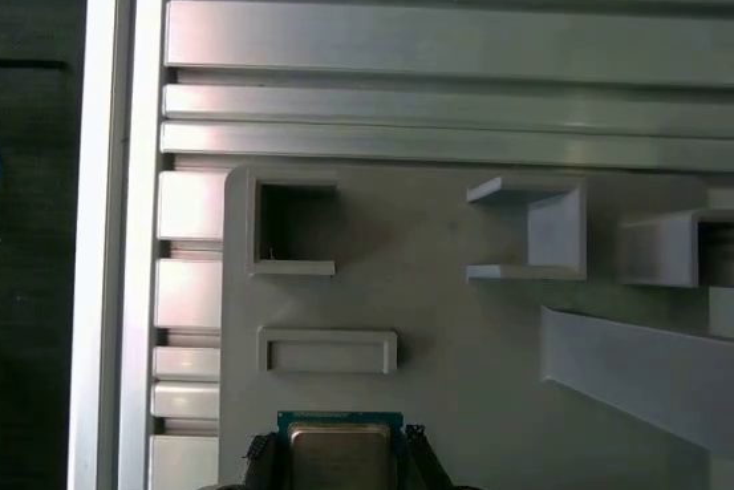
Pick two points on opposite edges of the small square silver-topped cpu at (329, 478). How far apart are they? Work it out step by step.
Physical span ≈ 2.9 cm
Endpoints: (291, 478), (393, 478)
Apparent span = 393 - 291 = 102 px
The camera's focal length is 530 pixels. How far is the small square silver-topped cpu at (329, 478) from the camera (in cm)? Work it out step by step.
Distance = focal length × physical span / apparent span = 530 × 2.9 / 102 = 15.1 cm
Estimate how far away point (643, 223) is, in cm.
21.9
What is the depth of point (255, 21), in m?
0.241
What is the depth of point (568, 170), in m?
0.240
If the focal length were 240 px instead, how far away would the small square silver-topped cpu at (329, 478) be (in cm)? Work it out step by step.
Distance = focal length × physical span / apparent span = 240 × 2.9 / 102 = 6.8 cm
